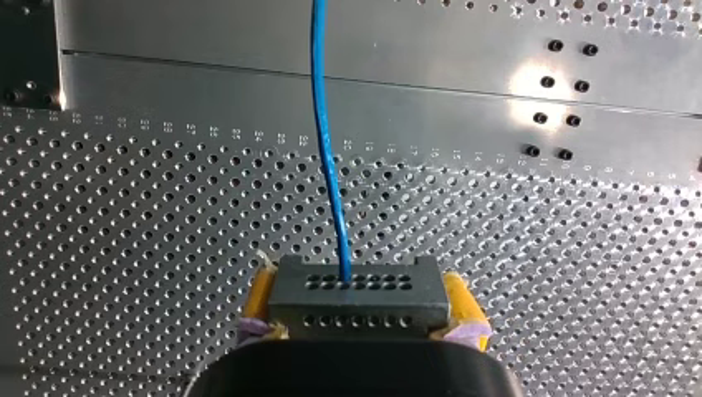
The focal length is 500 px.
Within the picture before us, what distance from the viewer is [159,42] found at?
0.42 metres

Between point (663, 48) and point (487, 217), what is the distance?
20.3 cm

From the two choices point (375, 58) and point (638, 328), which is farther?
point (638, 328)

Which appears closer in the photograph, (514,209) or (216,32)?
(216,32)

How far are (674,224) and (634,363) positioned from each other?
0.15 meters

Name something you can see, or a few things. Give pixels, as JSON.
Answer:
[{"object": "blue cable", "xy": [328, 141]}, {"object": "dark connector block", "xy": [356, 296]}]

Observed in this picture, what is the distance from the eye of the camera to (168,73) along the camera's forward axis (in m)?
0.43

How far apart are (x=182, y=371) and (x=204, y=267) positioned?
12.2 centimetres

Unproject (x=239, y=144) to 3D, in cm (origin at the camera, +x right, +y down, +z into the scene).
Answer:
(-10.2, -6.1, 44.7)

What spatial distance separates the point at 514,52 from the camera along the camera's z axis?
424 mm

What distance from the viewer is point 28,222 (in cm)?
46.8

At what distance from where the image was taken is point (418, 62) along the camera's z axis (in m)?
0.43

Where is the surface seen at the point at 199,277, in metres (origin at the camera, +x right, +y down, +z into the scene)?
(-0.150, 0.063, 0.487)

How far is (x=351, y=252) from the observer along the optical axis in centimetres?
48.0

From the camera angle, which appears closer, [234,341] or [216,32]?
[216,32]

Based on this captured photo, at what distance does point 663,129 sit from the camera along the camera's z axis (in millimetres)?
446

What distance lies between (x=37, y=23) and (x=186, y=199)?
185 mm

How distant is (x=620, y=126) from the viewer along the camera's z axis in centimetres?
44.4
